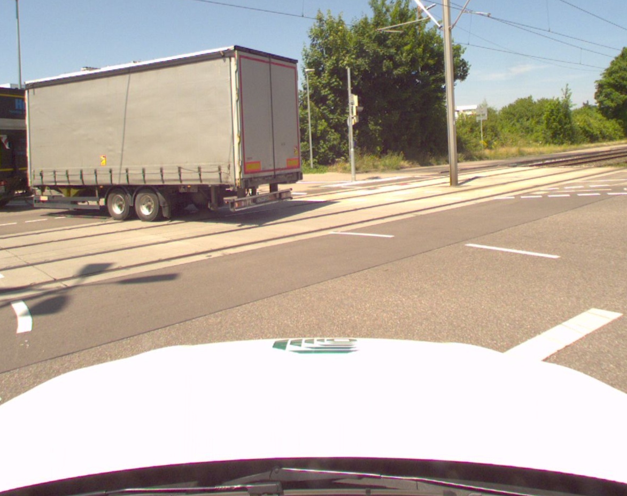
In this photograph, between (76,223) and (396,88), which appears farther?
(396,88)

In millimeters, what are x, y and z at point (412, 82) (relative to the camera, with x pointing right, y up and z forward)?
(6168, 10093, 31043)

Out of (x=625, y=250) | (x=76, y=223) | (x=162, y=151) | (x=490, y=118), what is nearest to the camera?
(x=625, y=250)

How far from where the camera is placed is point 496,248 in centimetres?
745

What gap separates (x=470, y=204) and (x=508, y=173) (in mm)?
9999

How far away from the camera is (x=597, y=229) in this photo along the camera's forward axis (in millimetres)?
8283

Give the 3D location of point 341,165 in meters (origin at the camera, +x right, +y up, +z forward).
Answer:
(1.48, 4.40, 27.54)

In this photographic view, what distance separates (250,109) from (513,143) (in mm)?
36126

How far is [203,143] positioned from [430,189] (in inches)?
325

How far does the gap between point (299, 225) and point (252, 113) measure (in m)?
2.48

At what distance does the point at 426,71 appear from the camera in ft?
96.8

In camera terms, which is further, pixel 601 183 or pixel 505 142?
pixel 505 142

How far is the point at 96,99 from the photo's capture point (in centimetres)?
1246

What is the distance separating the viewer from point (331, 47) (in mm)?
26482

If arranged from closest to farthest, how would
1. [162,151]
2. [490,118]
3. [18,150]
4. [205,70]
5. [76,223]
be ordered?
[205,70]
[162,151]
[76,223]
[18,150]
[490,118]

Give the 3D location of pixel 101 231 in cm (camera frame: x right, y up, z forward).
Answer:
(-458, 38, 1125)

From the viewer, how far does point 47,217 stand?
45.4 feet

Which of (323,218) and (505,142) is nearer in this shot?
(323,218)

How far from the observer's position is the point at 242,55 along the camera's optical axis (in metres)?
10.1

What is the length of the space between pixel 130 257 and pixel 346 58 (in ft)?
68.6

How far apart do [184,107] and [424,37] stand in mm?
22091

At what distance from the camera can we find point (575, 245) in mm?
7244

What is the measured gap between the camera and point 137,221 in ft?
40.4
